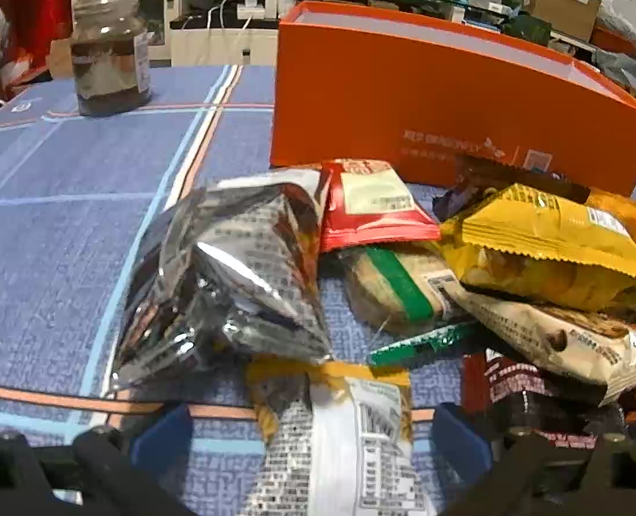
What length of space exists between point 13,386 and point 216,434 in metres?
0.10

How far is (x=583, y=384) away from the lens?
0.436ft

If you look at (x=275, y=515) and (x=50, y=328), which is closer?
(x=275, y=515)

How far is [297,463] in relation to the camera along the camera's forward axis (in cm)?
11.6

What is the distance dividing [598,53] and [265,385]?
188.3 centimetres

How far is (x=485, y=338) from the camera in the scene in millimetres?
178

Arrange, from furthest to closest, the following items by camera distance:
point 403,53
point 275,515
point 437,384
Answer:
point 403,53
point 437,384
point 275,515

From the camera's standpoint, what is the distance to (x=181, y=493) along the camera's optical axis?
0.420 feet

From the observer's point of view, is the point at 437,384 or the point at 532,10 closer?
the point at 437,384

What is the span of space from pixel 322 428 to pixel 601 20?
1.99m

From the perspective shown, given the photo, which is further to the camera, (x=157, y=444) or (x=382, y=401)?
(x=382, y=401)

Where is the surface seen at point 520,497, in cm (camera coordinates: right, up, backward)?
(3.8, -4.3, -6.5)

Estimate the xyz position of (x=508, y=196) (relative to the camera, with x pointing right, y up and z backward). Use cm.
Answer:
(7.3, 2.5, -15.4)

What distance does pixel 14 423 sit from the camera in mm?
137

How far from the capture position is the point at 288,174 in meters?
0.19

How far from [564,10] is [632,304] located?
5.720ft

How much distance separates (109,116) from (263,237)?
320mm

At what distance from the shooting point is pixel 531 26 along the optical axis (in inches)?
49.66

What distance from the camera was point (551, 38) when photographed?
1.38 metres

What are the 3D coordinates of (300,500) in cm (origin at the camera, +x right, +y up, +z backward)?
(-0.5, -6.8, -10.9)

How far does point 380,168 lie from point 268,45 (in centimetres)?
136.8

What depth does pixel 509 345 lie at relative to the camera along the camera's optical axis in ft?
0.54

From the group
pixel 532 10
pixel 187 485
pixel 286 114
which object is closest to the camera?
pixel 187 485
